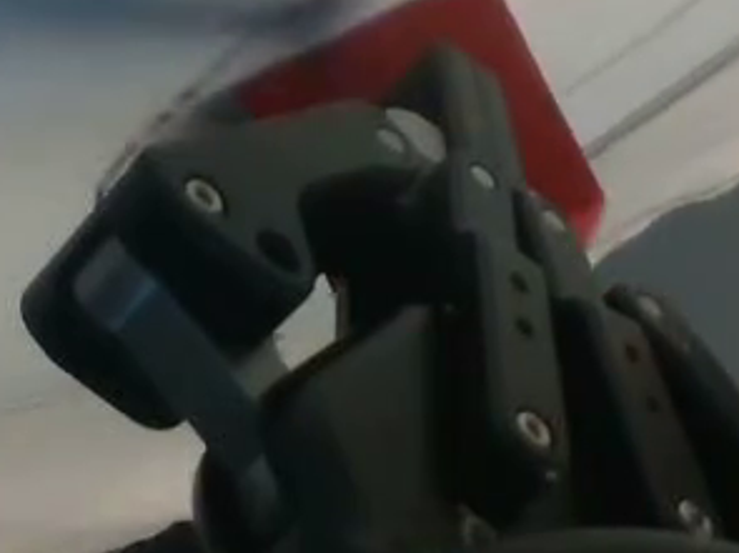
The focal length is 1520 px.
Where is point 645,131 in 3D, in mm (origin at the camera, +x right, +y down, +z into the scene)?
(90, -48, 512)

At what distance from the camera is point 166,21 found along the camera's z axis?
23.7cm

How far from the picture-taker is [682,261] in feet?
4.663

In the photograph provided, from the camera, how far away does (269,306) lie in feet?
0.528

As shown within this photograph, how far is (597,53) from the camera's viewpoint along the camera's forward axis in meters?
0.377

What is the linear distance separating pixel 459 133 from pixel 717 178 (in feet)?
1.586

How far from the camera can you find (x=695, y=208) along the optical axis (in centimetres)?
140.2

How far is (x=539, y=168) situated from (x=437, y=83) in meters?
0.038

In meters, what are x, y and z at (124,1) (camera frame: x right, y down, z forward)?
(-0.036, -0.040, 0.223)

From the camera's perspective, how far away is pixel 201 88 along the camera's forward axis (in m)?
0.273

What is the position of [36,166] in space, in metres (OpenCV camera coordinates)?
(-0.060, -0.020, 0.273)

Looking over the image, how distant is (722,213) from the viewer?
54.51 inches

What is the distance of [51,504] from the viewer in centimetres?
72.4

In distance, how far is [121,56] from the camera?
0.797 ft

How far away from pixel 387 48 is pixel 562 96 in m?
0.138
